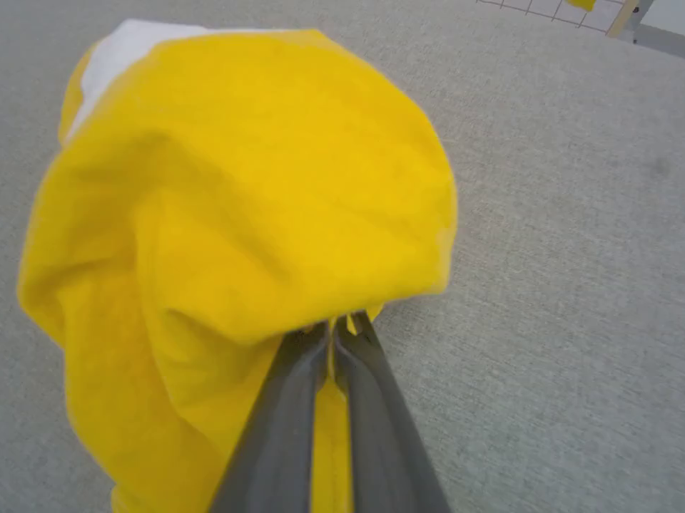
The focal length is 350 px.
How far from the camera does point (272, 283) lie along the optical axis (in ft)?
0.255

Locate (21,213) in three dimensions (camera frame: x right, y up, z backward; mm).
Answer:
(-179, 24, -180)

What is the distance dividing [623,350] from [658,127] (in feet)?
0.475

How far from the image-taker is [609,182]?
185 millimetres

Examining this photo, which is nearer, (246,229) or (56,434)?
(246,229)

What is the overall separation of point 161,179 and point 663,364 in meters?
0.191

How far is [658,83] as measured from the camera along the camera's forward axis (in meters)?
0.230

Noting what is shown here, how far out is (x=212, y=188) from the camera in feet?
0.260

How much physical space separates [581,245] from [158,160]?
0.577ft

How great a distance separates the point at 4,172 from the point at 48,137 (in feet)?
0.107

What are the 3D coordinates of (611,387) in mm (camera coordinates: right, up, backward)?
(103, -50, -140)

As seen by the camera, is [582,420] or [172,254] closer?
[172,254]

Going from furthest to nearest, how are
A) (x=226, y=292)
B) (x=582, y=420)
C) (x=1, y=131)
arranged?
1. (x=1, y=131)
2. (x=582, y=420)
3. (x=226, y=292)

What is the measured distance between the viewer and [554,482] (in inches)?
5.01

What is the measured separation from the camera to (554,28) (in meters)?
0.254

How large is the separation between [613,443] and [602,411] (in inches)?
0.44

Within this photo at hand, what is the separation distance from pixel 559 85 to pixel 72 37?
352 millimetres

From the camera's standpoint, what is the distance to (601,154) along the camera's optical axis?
194 millimetres

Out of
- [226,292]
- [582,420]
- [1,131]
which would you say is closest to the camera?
[226,292]

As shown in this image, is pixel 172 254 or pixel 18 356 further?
pixel 18 356

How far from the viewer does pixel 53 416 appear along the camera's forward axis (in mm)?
142

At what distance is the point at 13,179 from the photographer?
19.0 cm

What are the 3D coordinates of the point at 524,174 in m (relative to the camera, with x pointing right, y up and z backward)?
(0.093, 0.042, -0.186)
